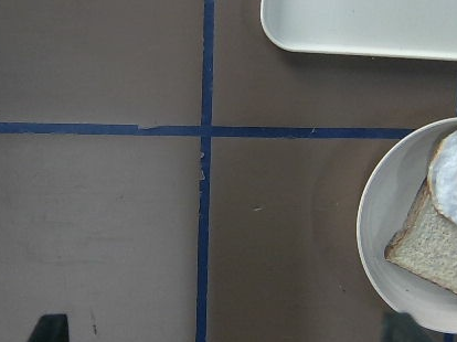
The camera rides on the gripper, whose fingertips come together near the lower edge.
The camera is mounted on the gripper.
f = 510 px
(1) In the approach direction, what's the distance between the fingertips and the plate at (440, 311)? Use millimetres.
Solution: approx. 305 mm
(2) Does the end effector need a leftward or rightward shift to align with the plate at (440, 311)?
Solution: right
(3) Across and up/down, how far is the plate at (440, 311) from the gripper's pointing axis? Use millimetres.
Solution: right 228 mm and down 135 mm
